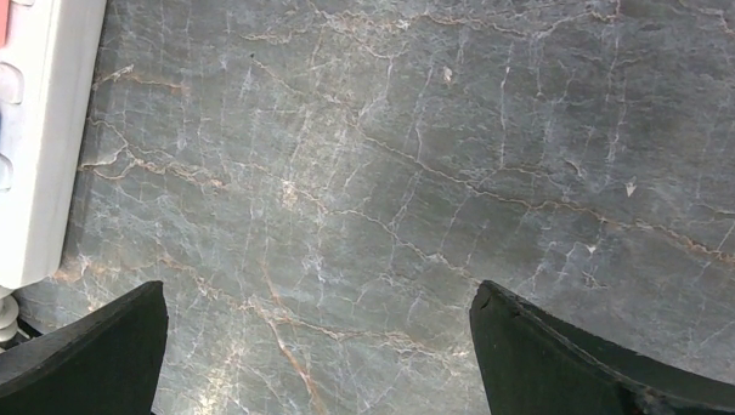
depth difference (the surface at (117, 33) farther than the surface at (468, 128)) = 34 millimeters
sensor-to-surface at (232, 271) distance = 239 millimeters
farthest of the surface at (549, 401) and the surface at (393, 177) = The surface at (393, 177)
the surface at (701, 192) depth (from camera) = 179 millimeters
depth of the surface at (608, 79) = 179 millimeters
